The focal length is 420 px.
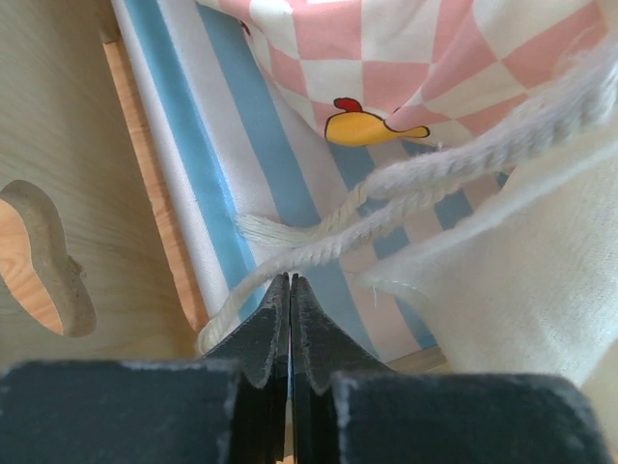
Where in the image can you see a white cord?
(419, 185)

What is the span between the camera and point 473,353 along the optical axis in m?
0.120

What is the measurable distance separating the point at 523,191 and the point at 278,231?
0.124 meters

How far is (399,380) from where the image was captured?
0.033 meters

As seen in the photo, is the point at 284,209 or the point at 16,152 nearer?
the point at 16,152

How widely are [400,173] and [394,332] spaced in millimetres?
106

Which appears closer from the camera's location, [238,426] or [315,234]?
[238,426]

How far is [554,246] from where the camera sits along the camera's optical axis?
103 mm

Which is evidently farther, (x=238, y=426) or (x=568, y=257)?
(x=568, y=257)

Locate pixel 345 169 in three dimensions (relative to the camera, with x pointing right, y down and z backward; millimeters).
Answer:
(19, -33, -224)

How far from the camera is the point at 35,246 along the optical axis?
127 mm

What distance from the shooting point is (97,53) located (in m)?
0.250

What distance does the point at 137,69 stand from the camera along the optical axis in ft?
0.698

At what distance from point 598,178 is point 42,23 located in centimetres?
21.5

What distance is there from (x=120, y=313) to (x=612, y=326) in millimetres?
155

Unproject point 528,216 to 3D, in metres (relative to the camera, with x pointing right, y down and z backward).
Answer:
(0.055, -0.004, -0.106)

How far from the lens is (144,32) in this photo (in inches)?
8.57

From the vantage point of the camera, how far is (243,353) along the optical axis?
81mm
